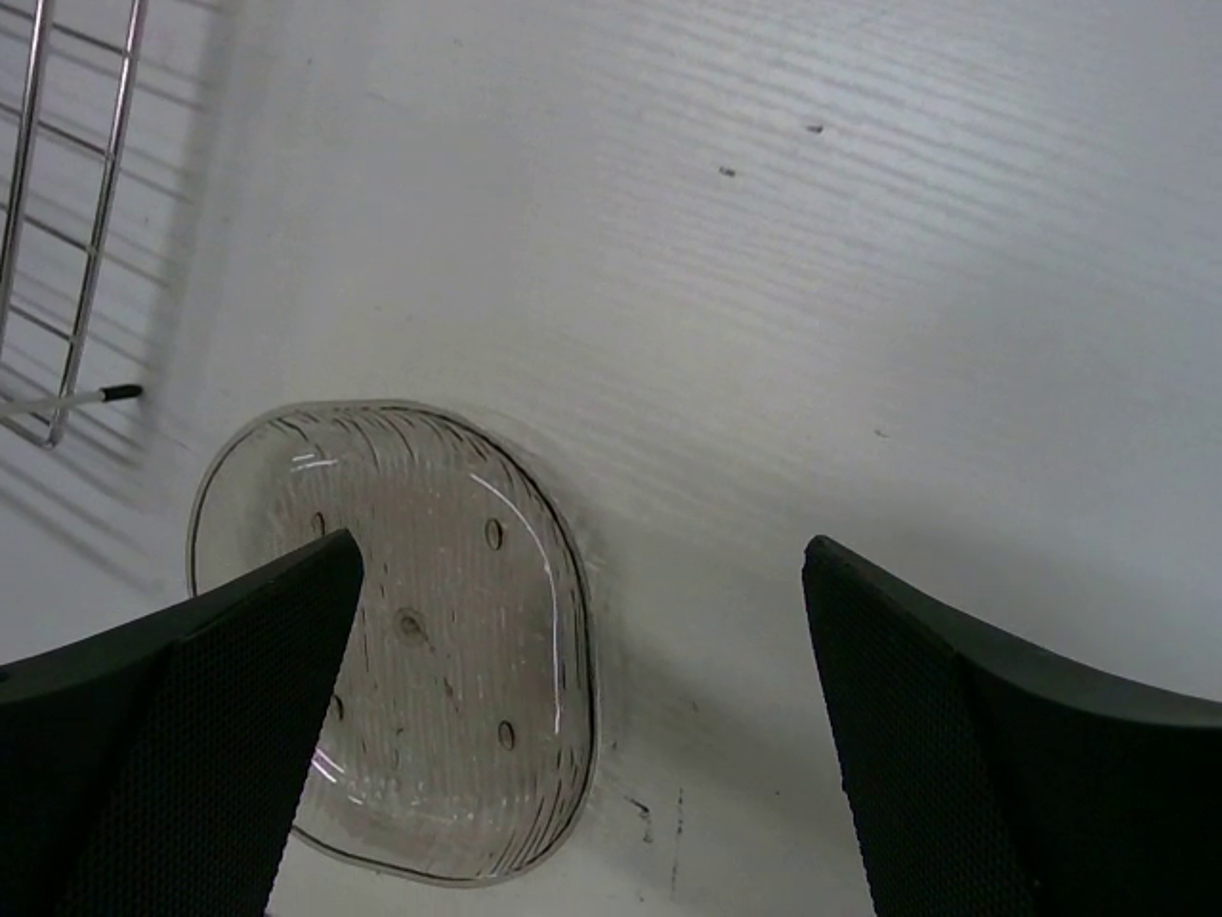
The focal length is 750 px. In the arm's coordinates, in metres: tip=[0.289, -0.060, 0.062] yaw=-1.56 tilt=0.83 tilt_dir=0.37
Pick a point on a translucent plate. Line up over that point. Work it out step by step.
Translucent plate: pixel (447, 778)
Going straight down, the gripper lands at: (664, 507)
Offset right in the image ≈ -0.072 m
Offset up in the image ≈ -0.094 m
Image right, in the arm's axes = (cos(yaw), sin(yaw)) = (cos(-1.56), sin(-1.56)) = (0.011, -1.000)
Image up, in the arm's axes = (-sin(yaw), cos(yaw)) = (1.000, 0.011)
Move = offset right × image right + offset up × image up = -0.072 × (0.011, -1.000) + (-0.094) × (1.000, 0.011) = (-0.095, 0.071) m
Goal = tip + move = (0.289, -0.060) + (-0.095, 0.071) = (0.194, 0.011) m
Distance to move = √((-0.095)² + 0.071²) = 0.119 m
Already lined up (within 0.02 m)? 0.119 ≥ 0.02, so no
